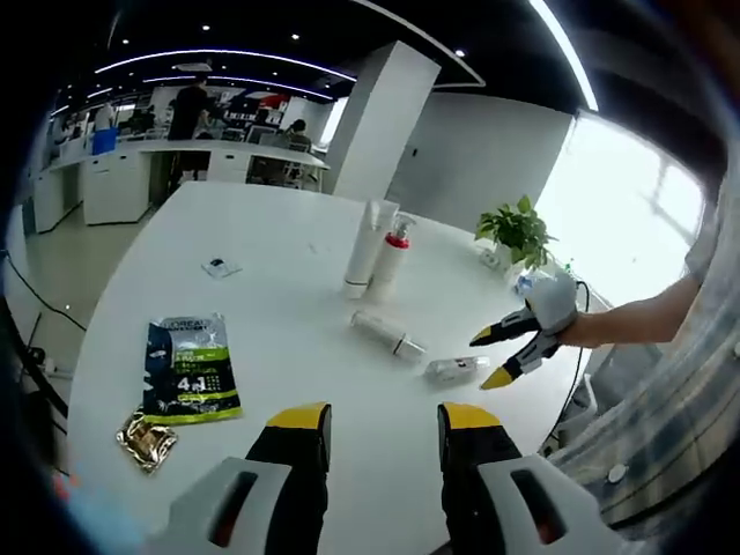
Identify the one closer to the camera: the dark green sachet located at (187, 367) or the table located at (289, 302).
the dark green sachet

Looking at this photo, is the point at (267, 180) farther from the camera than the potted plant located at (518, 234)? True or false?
true

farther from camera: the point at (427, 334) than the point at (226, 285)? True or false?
true

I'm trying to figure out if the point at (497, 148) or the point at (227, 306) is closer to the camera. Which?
the point at (227, 306)

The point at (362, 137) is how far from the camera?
230.7 centimetres

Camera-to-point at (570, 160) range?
167.8 centimetres

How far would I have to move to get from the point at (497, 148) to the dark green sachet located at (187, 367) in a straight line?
319.5 centimetres

